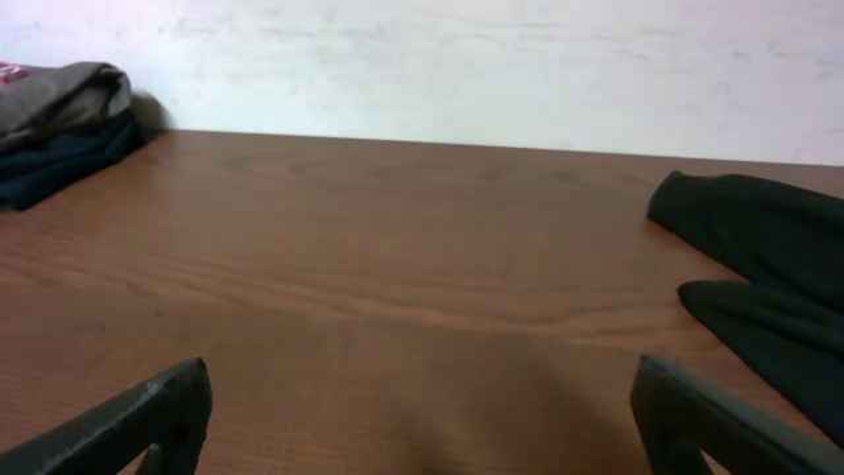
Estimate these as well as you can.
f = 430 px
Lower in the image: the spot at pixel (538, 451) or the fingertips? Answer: the spot at pixel (538, 451)
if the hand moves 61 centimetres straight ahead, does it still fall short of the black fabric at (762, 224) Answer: no
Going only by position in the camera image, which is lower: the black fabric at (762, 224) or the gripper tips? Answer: the gripper tips
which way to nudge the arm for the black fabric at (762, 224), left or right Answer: right
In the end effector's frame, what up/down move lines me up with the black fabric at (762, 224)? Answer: down: 8.3 centimetres
